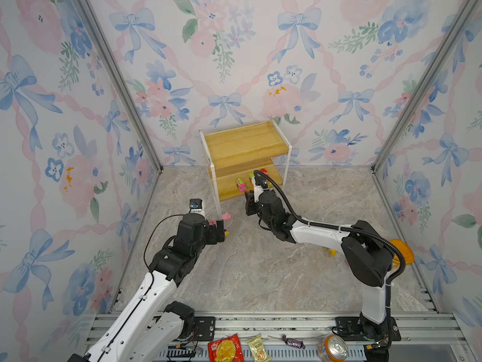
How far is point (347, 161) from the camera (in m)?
1.252
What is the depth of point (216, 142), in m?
0.857
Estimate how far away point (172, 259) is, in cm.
53.4
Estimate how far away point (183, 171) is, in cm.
121.5
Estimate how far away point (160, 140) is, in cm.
113.4
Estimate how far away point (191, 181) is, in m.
1.179
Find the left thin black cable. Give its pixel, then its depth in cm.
(153, 277), 49.7 cm
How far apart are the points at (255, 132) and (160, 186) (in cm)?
59.2
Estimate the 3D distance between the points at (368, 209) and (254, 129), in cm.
65.2
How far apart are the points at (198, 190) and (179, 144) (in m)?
0.254
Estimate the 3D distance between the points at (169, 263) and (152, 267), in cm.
3.7
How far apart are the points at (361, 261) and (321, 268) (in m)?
0.422
